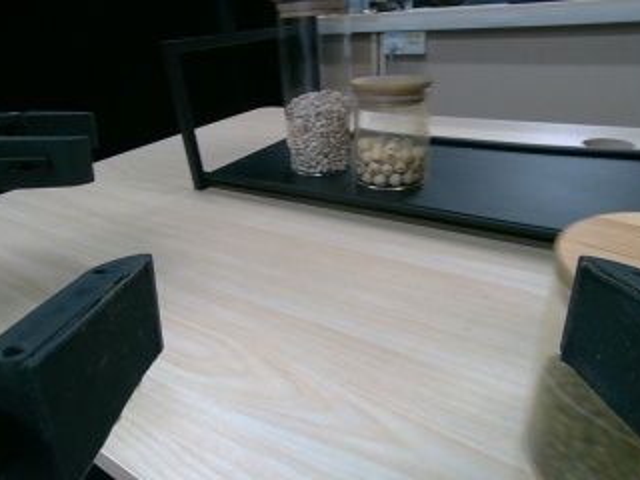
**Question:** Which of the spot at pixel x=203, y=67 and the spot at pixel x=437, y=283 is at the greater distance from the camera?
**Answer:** the spot at pixel x=203, y=67

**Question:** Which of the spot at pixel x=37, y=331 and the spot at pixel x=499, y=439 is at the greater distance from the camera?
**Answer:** the spot at pixel x=499, y=439

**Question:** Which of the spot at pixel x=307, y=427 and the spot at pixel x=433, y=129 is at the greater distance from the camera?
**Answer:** the spot at pixel x=433, y=129

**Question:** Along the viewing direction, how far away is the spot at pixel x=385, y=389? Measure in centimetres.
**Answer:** 19.8cm

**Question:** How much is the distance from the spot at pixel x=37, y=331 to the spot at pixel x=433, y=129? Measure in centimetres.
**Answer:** 61.5cm

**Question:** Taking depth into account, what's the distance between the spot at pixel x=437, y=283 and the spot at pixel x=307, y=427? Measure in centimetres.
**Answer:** 13.0cm

